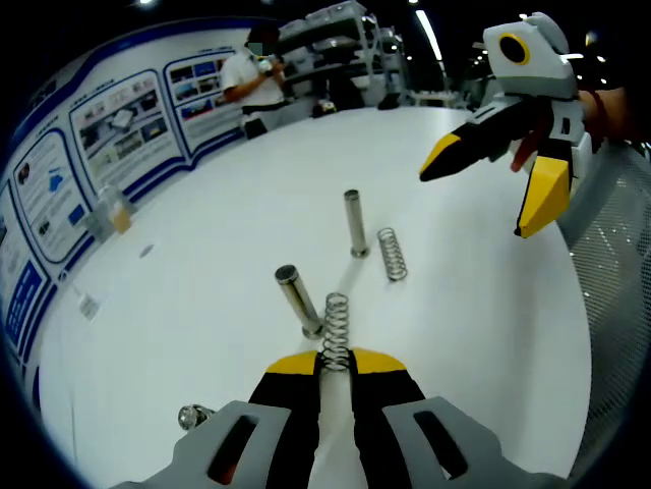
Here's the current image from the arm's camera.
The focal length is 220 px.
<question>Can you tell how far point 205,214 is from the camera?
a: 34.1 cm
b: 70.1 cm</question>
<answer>a</answer>
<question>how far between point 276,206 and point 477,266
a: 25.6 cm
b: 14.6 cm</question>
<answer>a</answer>
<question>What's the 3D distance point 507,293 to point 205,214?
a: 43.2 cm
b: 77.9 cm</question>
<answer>a</answer>
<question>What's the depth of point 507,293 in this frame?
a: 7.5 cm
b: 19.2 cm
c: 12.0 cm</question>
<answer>c</answer>
